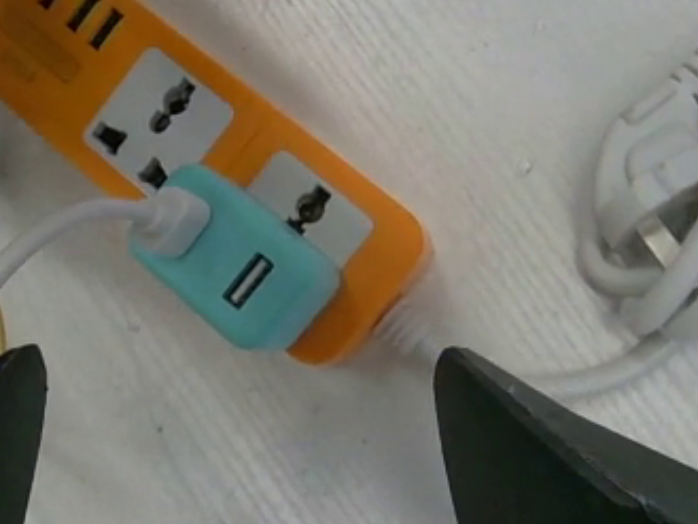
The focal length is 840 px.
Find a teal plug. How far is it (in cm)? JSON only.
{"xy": [251, 274], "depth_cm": 19.5}
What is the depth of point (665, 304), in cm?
19.4
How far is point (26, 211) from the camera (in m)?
0.276
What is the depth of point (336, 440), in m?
0.243
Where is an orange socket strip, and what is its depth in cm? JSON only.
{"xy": [56, 41], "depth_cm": 24.4}
